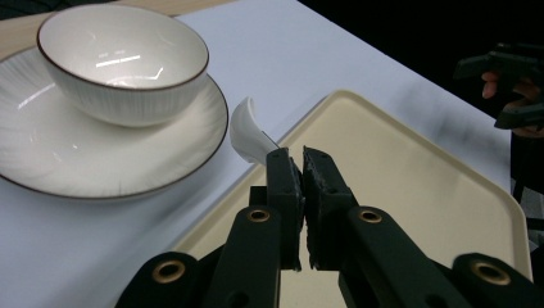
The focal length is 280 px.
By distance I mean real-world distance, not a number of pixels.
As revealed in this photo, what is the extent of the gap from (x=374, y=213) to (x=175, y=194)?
0.19 m

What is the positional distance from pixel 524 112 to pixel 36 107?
0.45 metres

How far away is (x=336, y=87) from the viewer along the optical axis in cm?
40.6

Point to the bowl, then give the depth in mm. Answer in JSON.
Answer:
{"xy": [121, 60], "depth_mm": 246}

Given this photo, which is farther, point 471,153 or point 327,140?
point 471,153

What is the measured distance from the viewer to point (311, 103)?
362mm

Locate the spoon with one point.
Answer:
(246, 134)

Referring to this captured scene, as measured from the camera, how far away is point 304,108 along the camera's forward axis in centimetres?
35.0

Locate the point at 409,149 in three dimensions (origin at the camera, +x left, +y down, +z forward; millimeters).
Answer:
(-176, -6, 355)

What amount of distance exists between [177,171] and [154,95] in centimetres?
6.5

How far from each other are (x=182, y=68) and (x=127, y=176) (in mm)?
107

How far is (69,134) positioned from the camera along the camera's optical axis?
0.22m

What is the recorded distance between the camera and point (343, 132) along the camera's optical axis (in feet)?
1.10

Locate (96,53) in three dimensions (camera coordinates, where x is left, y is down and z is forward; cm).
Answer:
(14.8, -8.5, 23.3)

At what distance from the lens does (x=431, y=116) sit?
432 millimetres

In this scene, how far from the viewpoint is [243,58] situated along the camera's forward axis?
0.38 meters

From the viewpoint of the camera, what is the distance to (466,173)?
13.82 inches

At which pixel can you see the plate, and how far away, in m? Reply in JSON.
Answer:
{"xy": [58, 161], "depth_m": 0.204}

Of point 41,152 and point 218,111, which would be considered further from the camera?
point 218,111

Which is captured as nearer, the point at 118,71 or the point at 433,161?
the point at 118,71
